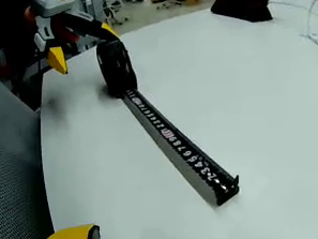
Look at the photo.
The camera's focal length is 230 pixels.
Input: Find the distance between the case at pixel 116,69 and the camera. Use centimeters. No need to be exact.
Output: 35 centimeters
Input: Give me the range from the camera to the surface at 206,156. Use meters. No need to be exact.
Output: 0.21 meters
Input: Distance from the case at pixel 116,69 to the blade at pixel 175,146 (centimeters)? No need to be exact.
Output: 18 centimeters
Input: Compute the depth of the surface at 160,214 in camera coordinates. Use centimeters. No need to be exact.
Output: 19 centimeters
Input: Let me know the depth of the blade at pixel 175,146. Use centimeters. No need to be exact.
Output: 23 centimeters
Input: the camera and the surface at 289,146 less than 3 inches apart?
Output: No
